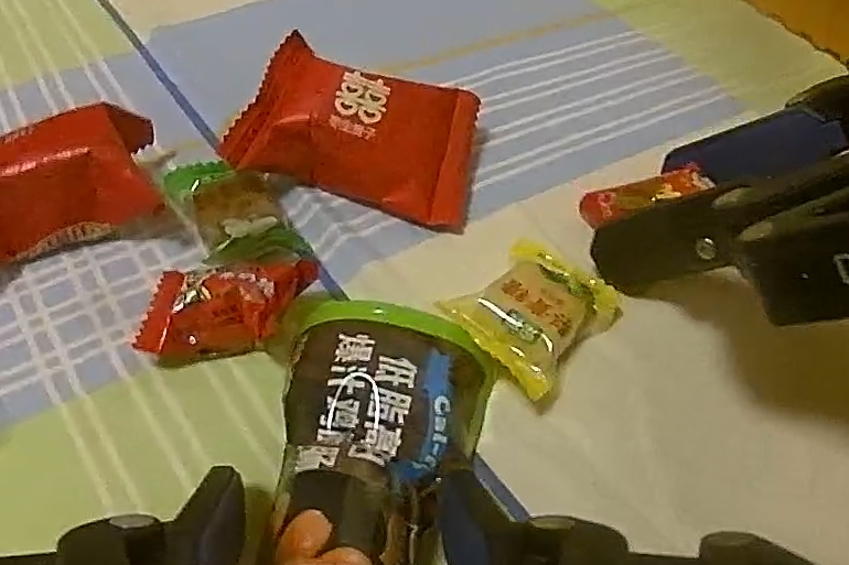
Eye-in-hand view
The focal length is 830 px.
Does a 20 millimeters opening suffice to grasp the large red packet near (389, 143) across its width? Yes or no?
No
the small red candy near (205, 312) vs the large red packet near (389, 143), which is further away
large red packet
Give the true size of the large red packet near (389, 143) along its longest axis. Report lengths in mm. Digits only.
63
